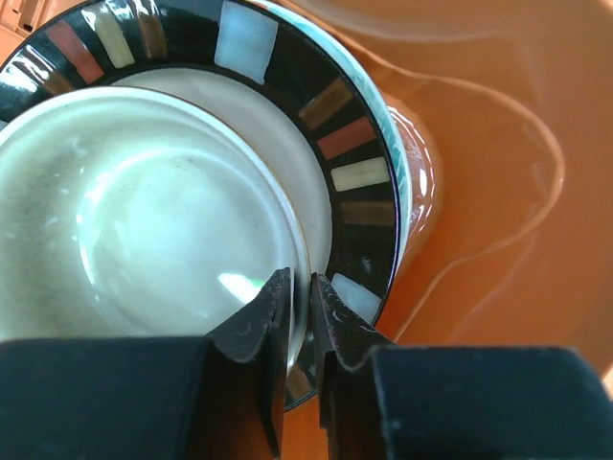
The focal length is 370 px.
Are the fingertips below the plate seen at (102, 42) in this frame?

yes

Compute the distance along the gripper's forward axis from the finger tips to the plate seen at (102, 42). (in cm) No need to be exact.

10

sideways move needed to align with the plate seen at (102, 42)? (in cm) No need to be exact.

left: 10

